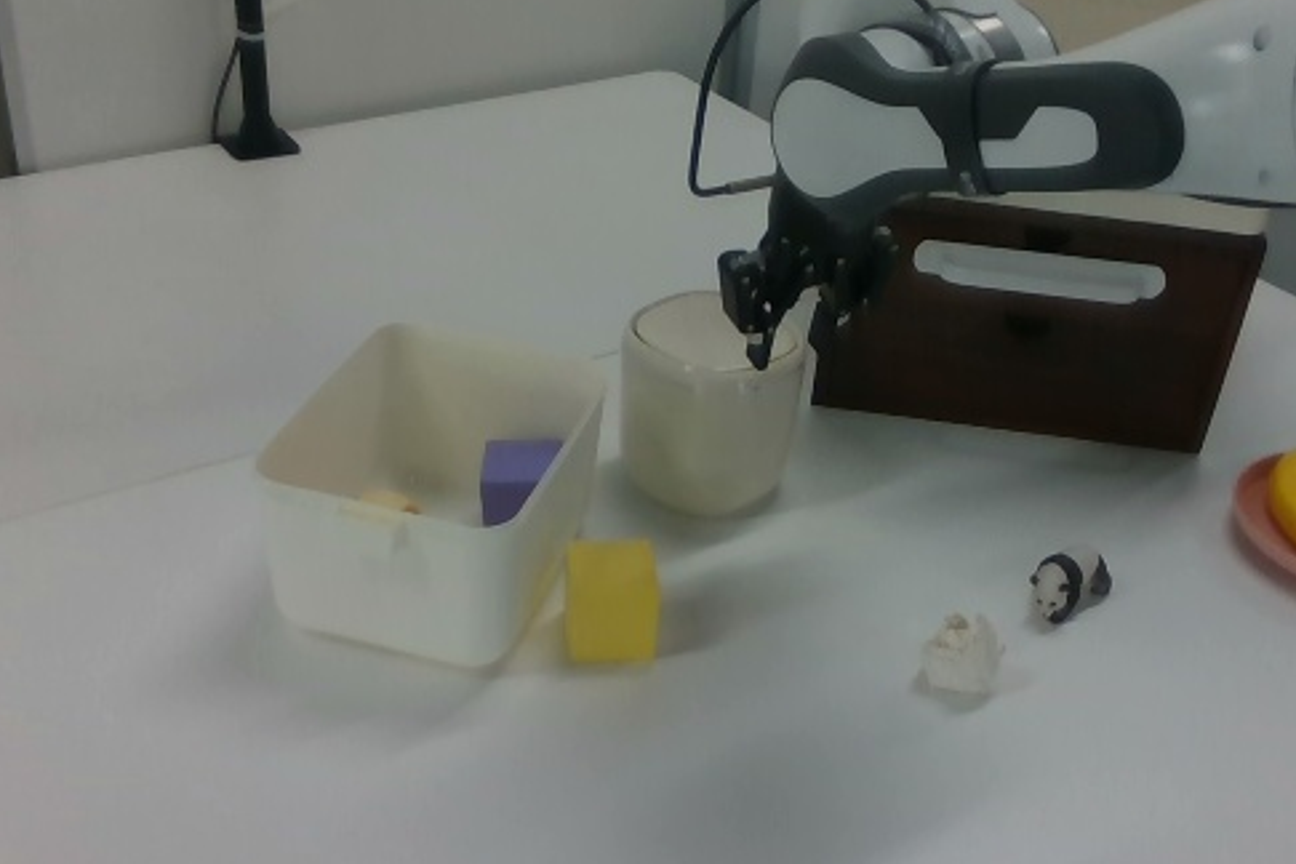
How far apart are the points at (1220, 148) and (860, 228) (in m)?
0.35
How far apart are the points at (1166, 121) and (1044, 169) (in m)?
0.07
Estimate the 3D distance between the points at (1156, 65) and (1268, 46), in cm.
4.9
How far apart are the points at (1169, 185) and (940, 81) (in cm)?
12.8
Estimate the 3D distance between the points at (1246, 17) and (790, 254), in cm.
41.4
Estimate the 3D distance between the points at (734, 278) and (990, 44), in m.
0.26
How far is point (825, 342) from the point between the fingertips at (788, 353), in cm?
2.8
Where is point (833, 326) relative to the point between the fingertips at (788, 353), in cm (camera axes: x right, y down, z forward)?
3.2, -1.8, -1.6
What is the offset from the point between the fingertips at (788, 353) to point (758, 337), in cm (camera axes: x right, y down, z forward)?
-2.3, -0.8, -4.0
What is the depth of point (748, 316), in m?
1.12
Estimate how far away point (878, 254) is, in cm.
114.6
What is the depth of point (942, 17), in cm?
91.4
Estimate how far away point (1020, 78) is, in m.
0.79
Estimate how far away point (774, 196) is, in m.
1.08
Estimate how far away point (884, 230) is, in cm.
114.5
